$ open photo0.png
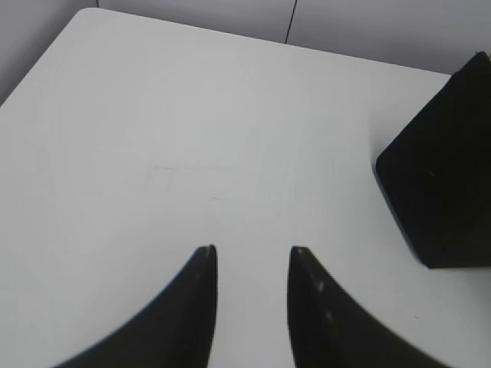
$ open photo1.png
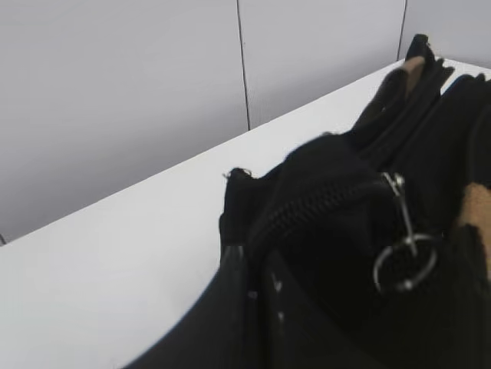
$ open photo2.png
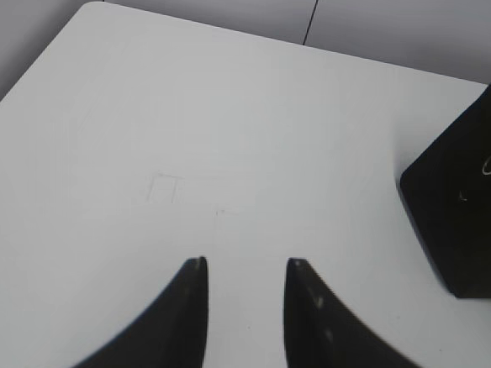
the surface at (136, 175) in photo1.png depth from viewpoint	59 centimetres
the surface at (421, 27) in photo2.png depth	66 centimetres
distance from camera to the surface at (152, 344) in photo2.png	7 centimetres
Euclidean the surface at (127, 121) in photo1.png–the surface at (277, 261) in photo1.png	49 centimetres
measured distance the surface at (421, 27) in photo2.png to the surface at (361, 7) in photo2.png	10 centimetres
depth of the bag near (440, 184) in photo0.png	36 centimetres
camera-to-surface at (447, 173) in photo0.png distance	35 centimetres
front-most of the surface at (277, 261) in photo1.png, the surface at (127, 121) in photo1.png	the surface at (277, 261) in photo1.png
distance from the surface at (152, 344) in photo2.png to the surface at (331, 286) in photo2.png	32 centimetres
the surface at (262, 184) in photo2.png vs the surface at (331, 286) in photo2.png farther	the surface at (262, 184) in photo2.png
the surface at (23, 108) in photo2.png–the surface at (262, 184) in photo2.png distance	26 centimetres
